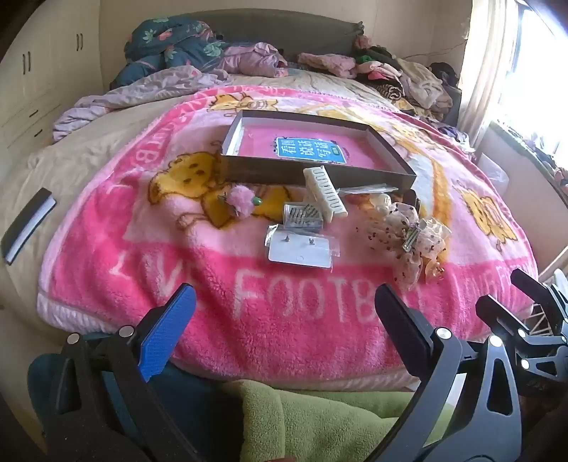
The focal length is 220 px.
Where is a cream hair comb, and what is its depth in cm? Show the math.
Position in the image: (325, 194)
Opposite edges: (310, 167), (336, 217)
Apparent span = sqrt((336 - 310)^2 + (217 - 167)^2) = 56 px
Real span: about 6.9 cm
Distance from the camera = focal length * real span / apparent span = 220 * 6.9 / 56 = 27.1 cm
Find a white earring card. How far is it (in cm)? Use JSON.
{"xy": [301, 251], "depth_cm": 22.6}
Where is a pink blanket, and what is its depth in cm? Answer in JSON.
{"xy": [291, 341], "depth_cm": 18.0}
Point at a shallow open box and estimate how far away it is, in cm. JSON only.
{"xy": [272, 168], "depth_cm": 28.2}
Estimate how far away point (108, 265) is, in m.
0.183
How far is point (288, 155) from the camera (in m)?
0.359
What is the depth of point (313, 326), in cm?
18.9
